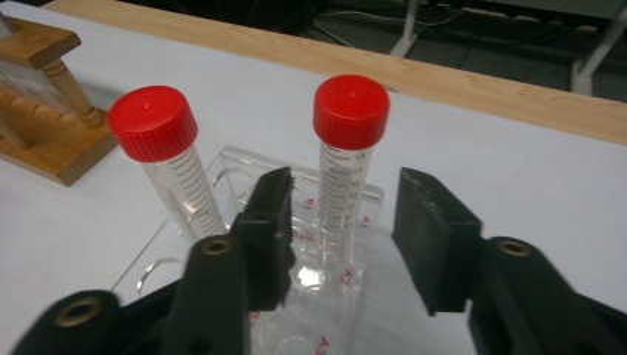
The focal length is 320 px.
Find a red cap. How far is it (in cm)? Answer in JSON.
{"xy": [151, 117], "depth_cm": 8.3}
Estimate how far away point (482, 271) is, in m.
0.07
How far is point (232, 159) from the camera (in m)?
0.15
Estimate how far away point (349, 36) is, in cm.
165.5
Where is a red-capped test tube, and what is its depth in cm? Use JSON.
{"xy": [351, 102], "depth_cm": 8.4}
